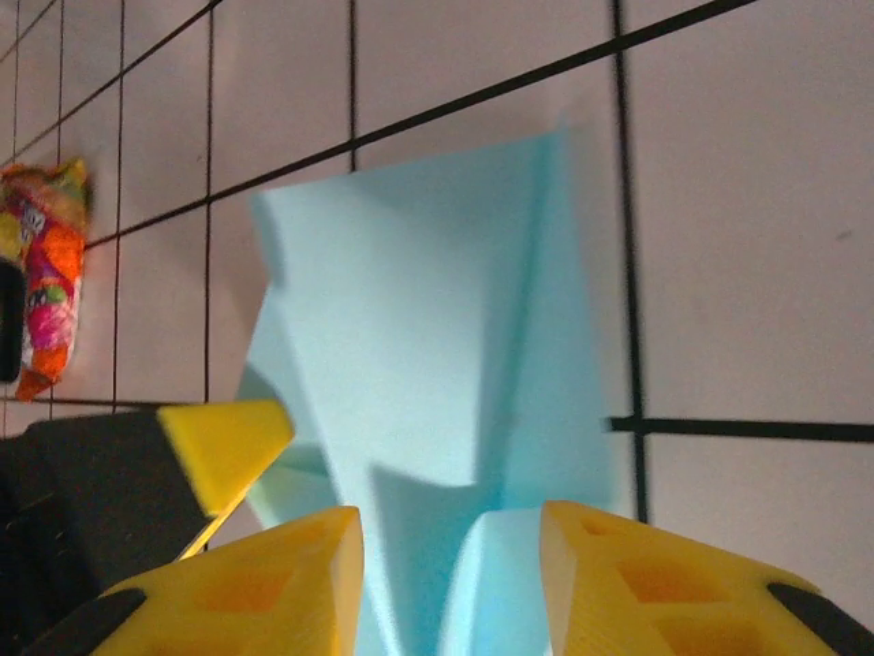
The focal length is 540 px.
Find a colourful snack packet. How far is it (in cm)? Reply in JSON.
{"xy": [47, 201], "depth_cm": 32.9}
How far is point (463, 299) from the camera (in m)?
0.168
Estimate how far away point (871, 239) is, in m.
0.109
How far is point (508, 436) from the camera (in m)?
0.157
